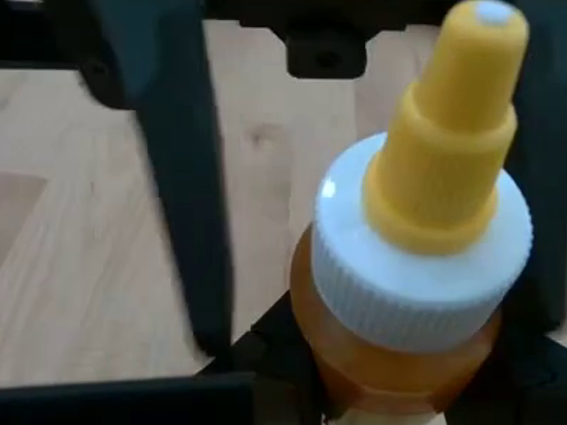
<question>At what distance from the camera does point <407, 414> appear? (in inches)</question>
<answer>2.5 inches.</answer>
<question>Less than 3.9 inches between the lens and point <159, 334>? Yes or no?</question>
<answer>No.</answer>
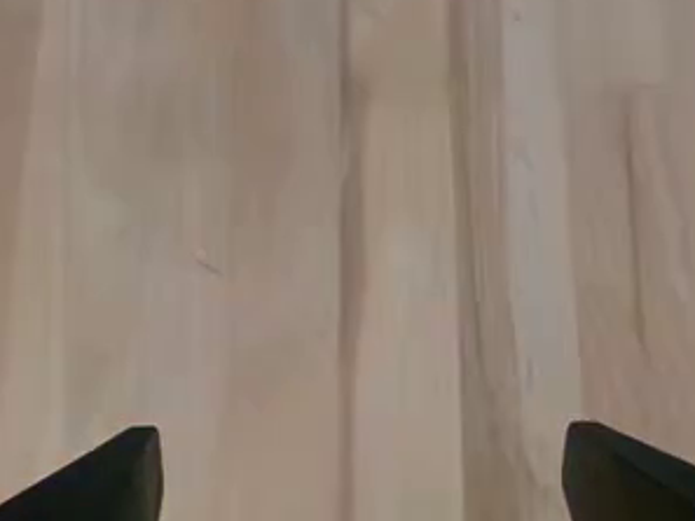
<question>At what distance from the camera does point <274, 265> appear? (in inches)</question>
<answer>12.4 inches.</answer>
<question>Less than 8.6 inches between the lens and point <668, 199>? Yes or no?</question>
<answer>No.</answer>
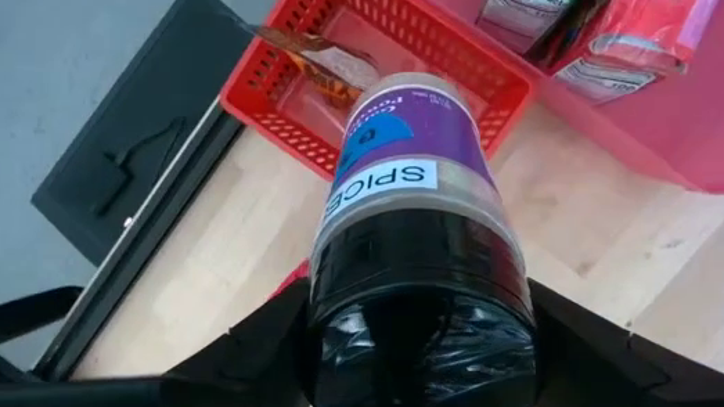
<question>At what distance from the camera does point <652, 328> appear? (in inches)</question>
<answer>11.8 inches.</answer>
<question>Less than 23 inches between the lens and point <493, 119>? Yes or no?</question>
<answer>Yes.</answer>
